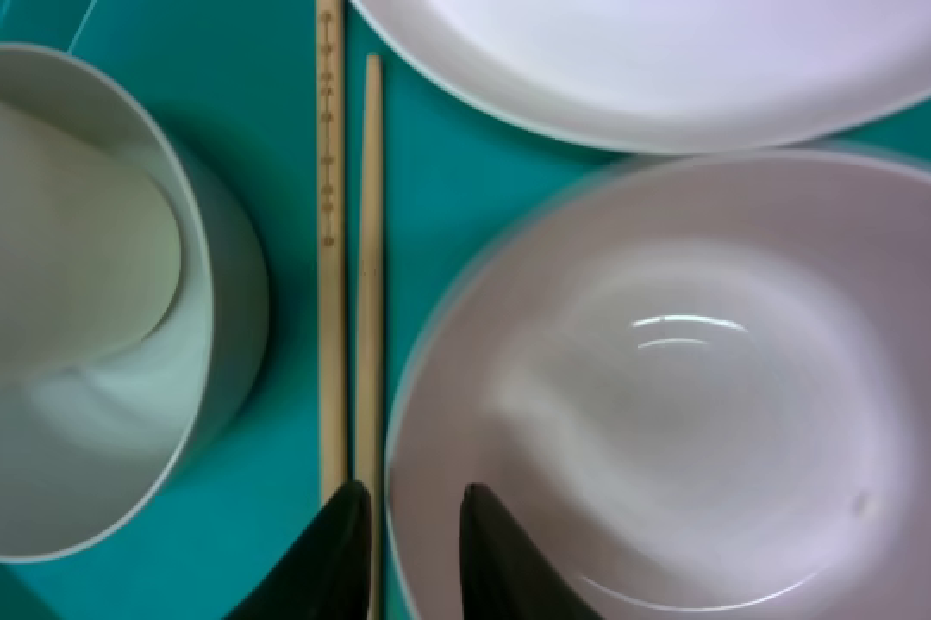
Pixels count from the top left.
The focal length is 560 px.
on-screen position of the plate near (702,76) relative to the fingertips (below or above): above
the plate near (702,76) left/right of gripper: right
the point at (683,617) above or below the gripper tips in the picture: below
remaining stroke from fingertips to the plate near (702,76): 7 centimeters
